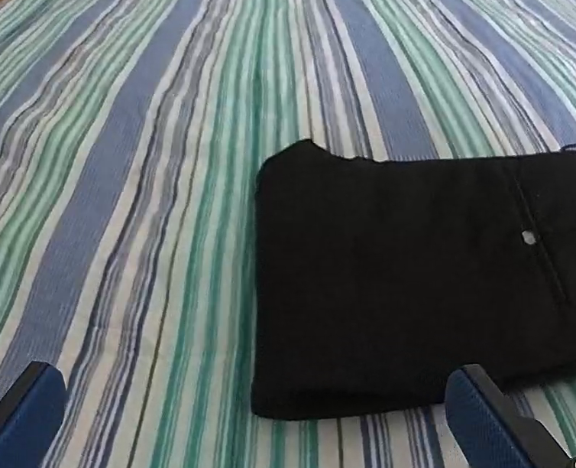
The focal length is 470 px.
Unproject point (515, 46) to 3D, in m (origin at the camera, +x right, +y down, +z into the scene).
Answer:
(0.352, -0.284, 0.622)

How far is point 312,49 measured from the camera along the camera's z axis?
1.995ft

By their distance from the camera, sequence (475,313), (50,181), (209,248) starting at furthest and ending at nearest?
(50,181) > (209,248) > (475,313)

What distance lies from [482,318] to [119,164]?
356 mm

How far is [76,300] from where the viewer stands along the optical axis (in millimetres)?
322

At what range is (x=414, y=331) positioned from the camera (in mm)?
289

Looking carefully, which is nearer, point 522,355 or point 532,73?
point 522,355

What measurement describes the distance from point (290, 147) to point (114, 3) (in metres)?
0.663

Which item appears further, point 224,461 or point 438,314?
point 438,314

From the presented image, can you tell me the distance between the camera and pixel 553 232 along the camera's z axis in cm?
34.4

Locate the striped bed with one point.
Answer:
[144,186]

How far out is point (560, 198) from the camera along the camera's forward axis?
372 mm

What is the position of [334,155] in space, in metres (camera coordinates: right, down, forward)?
(0.044, -0.072, 0.430)

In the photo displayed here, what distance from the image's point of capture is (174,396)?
266 millimetres

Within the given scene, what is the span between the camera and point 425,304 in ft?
1.001

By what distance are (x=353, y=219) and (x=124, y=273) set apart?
182 millimetres

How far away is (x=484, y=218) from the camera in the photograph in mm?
365

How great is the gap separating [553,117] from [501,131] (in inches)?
3.56
